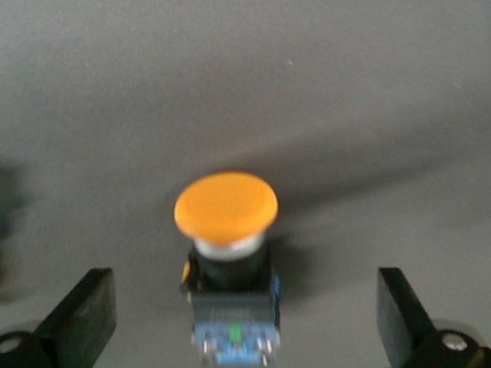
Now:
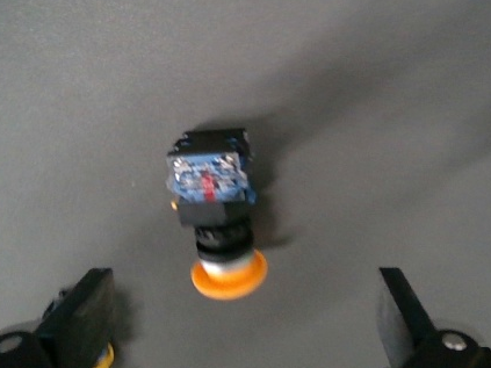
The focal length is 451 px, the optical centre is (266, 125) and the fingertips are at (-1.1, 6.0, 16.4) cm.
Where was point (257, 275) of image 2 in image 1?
out of view
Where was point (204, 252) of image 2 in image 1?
out of view
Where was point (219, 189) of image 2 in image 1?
out of view
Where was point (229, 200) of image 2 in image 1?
out of view
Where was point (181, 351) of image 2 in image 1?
out of view
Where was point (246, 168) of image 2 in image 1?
out of view
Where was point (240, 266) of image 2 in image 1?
out of view
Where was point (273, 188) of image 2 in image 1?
[7, 242]
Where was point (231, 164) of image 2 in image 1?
out of view
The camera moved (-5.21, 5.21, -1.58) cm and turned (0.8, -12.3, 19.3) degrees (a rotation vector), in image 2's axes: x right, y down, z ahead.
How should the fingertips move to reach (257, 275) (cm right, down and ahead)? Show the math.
Match in image 1: out of view, so can't triangulate
Estimated depth ≈ 22.5 cm
Right of the camera = (x − centre x) × depth ÷ focal length = (257 − 266) × 22.5 ÷ 451 = -0.4 cm
Down from the camera = (y − centre y) × depth ÷ focal length = (275 − 125) × 22.5 ÷ 451 = 7.5 cm
Offset = (right, down, depth) − fingertips = (-0.4, 7.5, 22.5) − (-1.1, 6.0, 16.4) = (0.7, 1.5, 6.1) cm
Between the fingers? no
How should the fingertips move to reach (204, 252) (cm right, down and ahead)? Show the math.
Match in image 1: out of view, so can't triangulate
Estimated depth ≈ 22.0 cm
Right of the camera = (x − centre x) × depth ÷ focal length = (204 − 266) × 22.0 ÷ 451 = -3.0 cm
Down from the camera = (y − centre y) × depth ÷ focal length = (252 − 125) × 22.0 ÷ 451 = 6.2 cm
Offset = (right, down, depth) − fingertips = (-3.0, 6.2, 22.0) − (-1.1, 6.0, 16.4) = (-1.9, 0.2, 5.6) cm
Between the fingers? no
